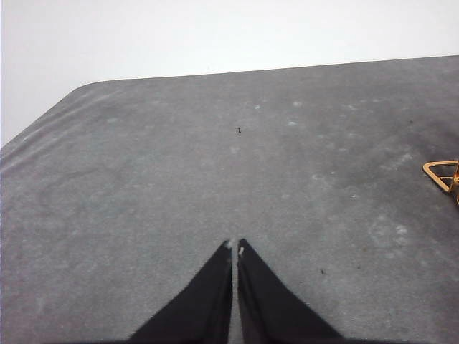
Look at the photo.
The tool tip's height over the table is 11cm.
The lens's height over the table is 21cm.
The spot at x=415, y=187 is 0cm above the table.
